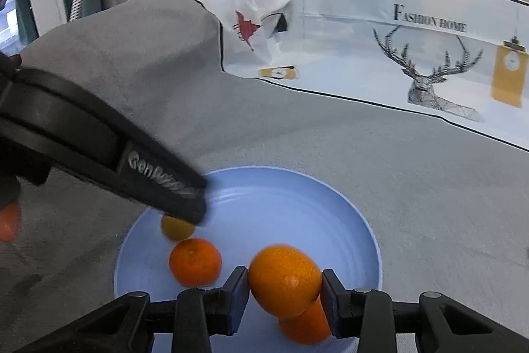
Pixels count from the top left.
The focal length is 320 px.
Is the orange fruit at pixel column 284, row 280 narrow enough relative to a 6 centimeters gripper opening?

yes

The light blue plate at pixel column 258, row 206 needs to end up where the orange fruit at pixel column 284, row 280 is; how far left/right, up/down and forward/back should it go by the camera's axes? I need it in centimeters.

right by 2.3, down by 2.7, back by 15.4

